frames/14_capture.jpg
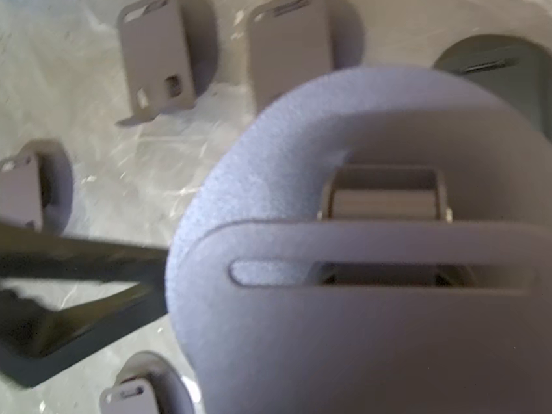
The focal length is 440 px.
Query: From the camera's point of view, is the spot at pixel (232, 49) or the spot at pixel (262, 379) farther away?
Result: the spot at pixel (232, 49)
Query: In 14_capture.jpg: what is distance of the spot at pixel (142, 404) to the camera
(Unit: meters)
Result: 0.353 m
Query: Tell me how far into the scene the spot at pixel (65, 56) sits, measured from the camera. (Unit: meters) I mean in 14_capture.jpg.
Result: 0.428 m
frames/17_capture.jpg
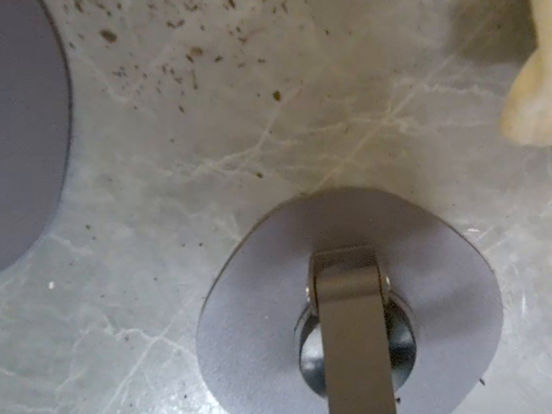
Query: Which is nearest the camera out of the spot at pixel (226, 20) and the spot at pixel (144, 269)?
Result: the spot at pixel (226, 20)
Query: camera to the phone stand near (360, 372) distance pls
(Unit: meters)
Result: 0.093 m
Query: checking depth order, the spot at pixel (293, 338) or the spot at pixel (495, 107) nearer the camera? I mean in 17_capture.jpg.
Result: the spot at pixel (495, 107)
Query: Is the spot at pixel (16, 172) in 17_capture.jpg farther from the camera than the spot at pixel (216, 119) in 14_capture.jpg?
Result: no
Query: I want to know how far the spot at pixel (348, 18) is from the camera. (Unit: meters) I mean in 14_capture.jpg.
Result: 0.278 m
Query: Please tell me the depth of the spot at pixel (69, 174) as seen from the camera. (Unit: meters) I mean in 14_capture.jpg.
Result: 0.425 m
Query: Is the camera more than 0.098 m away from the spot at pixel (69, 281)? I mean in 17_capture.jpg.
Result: yes
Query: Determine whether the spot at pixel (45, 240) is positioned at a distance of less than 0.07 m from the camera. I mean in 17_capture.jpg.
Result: no
